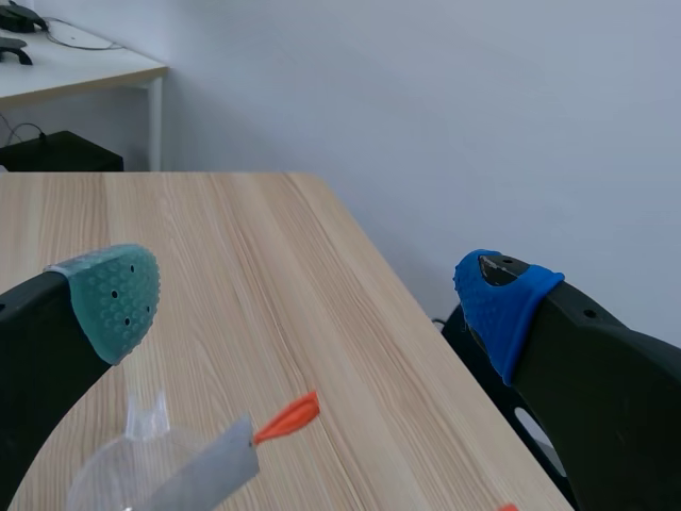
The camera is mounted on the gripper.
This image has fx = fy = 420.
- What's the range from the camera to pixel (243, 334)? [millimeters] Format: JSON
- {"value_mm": 499}
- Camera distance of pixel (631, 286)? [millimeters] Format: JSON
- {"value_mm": 924}
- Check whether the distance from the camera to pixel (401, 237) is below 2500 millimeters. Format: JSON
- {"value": true}
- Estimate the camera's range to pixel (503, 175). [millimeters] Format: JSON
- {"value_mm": 931}
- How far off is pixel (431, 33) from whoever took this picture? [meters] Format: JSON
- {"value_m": 0.868}
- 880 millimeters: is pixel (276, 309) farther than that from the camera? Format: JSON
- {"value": false}
